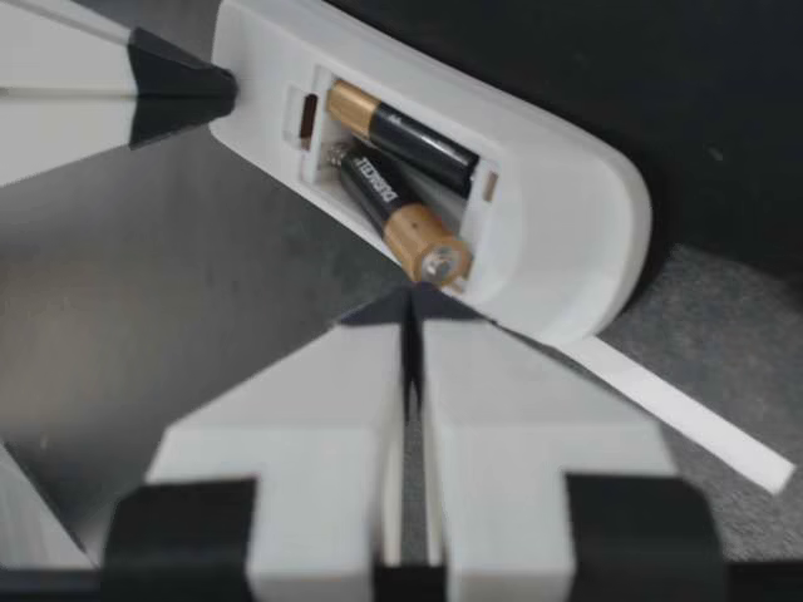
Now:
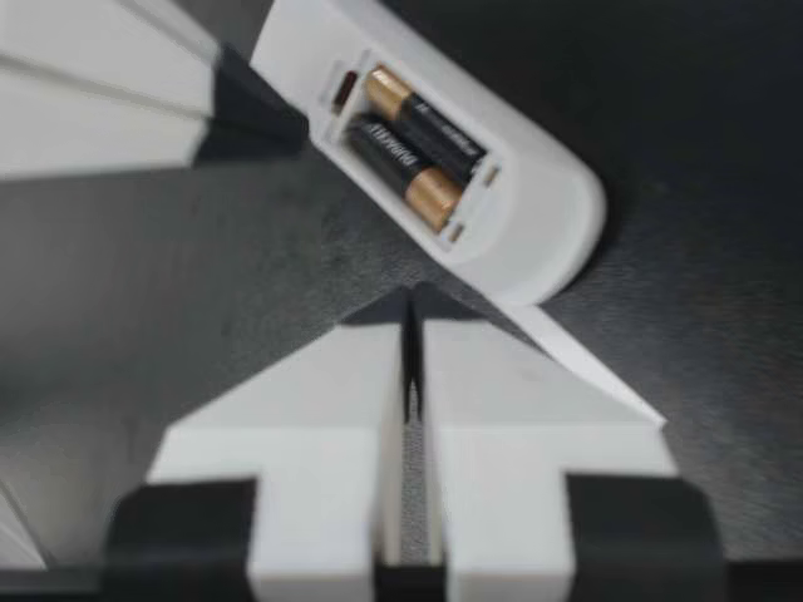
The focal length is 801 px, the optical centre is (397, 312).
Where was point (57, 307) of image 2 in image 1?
[112, 406]
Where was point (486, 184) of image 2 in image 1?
[486, 198]
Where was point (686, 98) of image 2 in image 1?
[730, 25]
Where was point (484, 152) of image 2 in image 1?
[477, 157]
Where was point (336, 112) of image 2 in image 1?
[305, 146]
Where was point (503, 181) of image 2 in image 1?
[503, 188]
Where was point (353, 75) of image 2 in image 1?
[312, 99]
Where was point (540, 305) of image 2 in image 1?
[597, 335]
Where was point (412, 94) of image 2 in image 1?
[380, 106]
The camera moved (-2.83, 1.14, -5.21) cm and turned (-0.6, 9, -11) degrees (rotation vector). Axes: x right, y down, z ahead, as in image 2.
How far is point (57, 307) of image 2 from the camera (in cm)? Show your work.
Match in image 1: (112, 406)
Lens distortion: small
With the camera's turn undone = (112, 406) rotated by (0.6, -9, 11) degrees = (-52, 331)
Disparity in x = -52 - 57 = -109 px
Pixels from centre = -52 - 397 = -449 px
Depth = (focal length · move right - pixels from centre · move ahead) / disparity = (801 · (-2.83) - (-449) · (-5.21)) / (-109) = (-2266.83 - 2339.29) / (-109) = -4606.12 / (-109) = 42.3 cm
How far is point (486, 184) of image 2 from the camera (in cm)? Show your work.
Match in image 1: (486, 198)
Lens distortion: small
With the camera's turn undone = (486, 198) rotated by (0.6, -9, 11) degrees = (381, 197)
Disparity in x = 381 - 486 = -105 px
Pixels from centre = 381 - 397 = -16 px
Depth = (focal length · move right - pixels from centre · move ahead) / disparity = (801 · (-2.83) - (-16) · (-5.21)) / (-105) = (-2266.83 - 83.36) / (-105) = -2350.19 / (-105) = 22.4 cm
